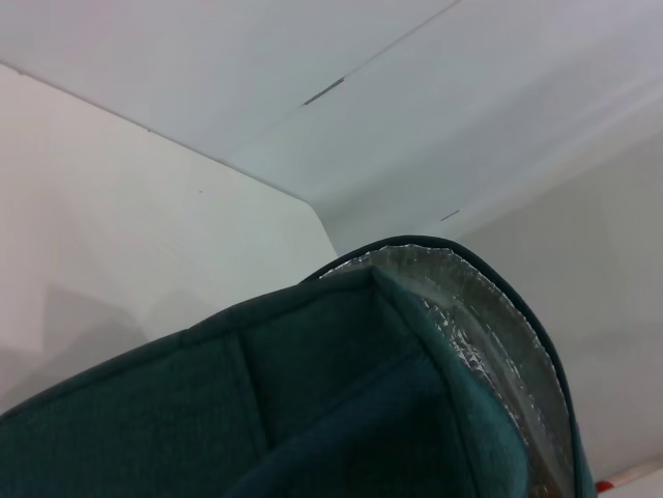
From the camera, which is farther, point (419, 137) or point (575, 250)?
point (575, 250)

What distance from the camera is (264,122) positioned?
1.870ft

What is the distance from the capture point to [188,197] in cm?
50.8

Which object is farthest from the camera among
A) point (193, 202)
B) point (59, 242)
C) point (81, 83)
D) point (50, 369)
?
point (193, 202)

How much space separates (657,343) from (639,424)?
6.96 inches

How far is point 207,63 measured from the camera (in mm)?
455

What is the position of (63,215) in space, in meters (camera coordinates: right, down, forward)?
(-0.143, -0.020, 0.349)

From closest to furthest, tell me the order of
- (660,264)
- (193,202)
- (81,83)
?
1. (81,83)
2. (193,202)
3. (660,264)

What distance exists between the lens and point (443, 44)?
1.892ft

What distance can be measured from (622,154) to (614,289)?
11.26 inches

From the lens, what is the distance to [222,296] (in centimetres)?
47.2

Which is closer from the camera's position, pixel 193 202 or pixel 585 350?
pixel 193 202

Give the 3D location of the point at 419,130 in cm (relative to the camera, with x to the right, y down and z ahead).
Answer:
(11.1, -14.3, 74.2)

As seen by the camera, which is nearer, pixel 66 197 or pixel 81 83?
pixel 66 197

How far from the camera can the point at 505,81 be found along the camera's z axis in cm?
71.7

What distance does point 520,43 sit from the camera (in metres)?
0.641

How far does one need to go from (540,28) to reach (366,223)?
445 millimetres

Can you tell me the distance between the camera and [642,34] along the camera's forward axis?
0.759 m

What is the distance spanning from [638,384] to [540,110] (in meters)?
0.773

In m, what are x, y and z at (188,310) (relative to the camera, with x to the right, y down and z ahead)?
(-0.090, 0.039, 0.415)

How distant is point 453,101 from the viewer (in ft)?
2.319

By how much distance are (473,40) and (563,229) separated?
87.0cm

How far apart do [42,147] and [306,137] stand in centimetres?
30.9
